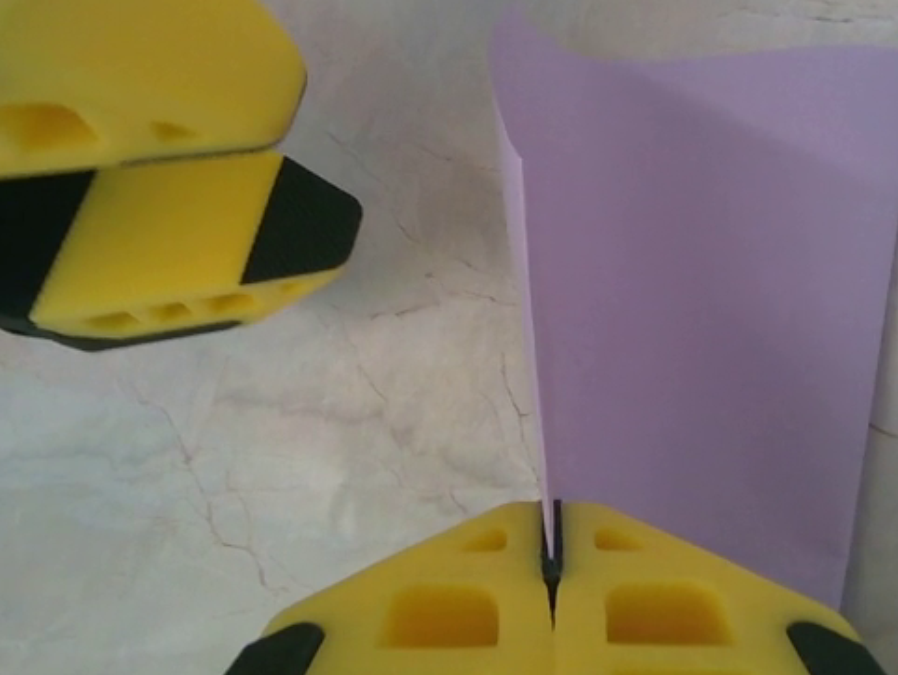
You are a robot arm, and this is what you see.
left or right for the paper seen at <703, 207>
Right.
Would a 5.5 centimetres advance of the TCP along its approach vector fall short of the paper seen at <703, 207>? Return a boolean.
True
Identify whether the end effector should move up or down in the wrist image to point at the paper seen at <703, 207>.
Up.
